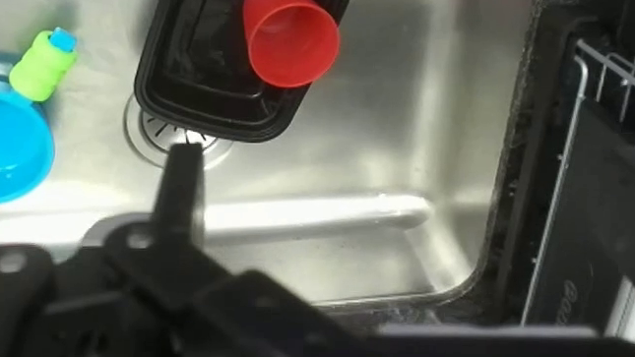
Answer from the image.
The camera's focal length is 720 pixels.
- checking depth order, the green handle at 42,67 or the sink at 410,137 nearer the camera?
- the green handle
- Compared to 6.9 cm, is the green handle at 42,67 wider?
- no
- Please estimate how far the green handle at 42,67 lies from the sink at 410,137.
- about 38 cm
